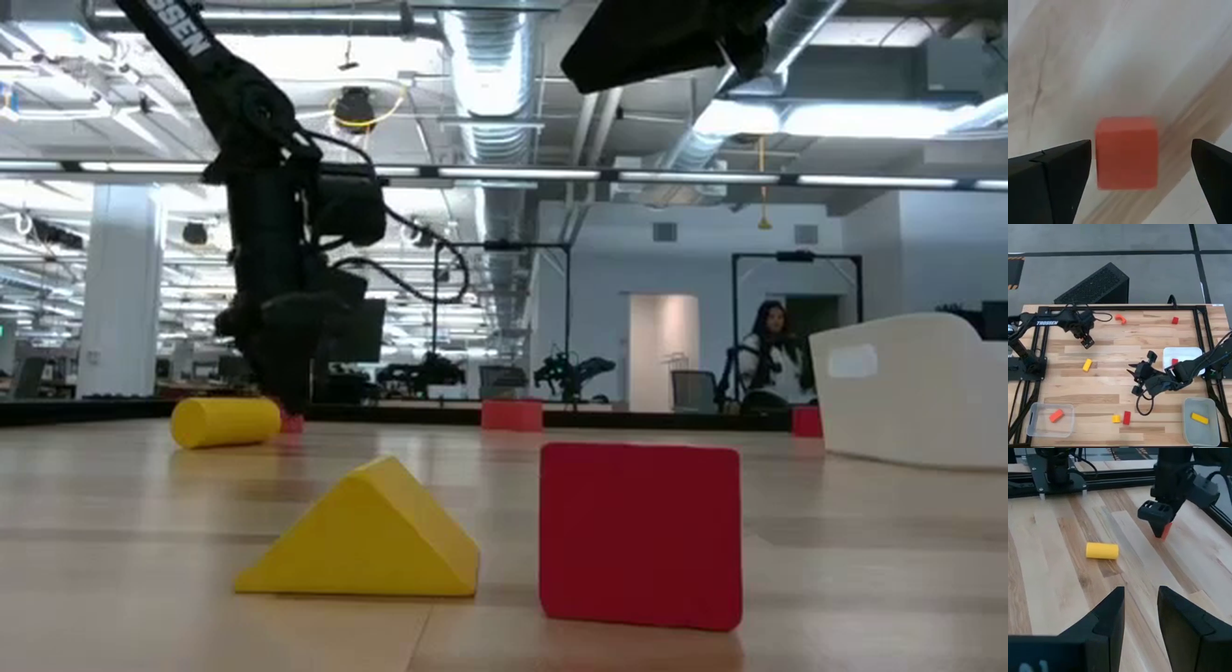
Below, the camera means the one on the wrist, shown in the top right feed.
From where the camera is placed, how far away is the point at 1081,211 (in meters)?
0.140

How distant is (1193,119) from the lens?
125 millimetres

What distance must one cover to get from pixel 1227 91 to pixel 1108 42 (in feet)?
0.253

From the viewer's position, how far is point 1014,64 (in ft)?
0.402

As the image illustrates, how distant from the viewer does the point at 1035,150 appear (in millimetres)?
133

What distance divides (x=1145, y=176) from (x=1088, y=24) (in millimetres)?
89

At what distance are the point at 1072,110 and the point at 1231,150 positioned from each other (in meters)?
0.105

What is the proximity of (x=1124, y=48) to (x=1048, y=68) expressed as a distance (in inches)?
1.85

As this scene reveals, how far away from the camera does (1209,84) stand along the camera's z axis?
120mm

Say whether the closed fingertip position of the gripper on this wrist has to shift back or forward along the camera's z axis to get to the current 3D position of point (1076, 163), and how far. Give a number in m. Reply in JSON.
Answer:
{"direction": "back", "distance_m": 0.025}

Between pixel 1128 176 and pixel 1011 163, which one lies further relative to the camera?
pixel 1128 176

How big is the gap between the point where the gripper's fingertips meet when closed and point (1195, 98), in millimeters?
46

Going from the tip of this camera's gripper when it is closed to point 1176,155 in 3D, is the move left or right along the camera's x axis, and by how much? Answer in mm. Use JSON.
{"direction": "right", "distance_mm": 25}

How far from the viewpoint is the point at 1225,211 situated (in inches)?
2.98

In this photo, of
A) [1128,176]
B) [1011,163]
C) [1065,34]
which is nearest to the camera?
[1011,163]

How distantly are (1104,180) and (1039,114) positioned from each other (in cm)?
6.2

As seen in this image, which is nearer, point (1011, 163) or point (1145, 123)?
point (1011, 163)

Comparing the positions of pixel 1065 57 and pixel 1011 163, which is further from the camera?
pixel 1065 57

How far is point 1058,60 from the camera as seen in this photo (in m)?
0.121

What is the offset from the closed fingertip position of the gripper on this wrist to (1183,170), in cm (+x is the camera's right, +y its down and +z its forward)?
(3.0, 1.9, 2.2)

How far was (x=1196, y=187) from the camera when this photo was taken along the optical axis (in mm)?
134

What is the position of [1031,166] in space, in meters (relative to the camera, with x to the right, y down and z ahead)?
(-0.026, 0.016, 0.060)

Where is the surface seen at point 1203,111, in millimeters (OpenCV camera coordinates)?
(51, 0, 124)

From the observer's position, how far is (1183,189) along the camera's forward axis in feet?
0.441

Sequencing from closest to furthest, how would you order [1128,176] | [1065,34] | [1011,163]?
[1011,163] < [1128,176] < [1065,34]

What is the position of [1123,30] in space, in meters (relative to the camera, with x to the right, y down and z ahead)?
(0.002, -0.047, 0.116)
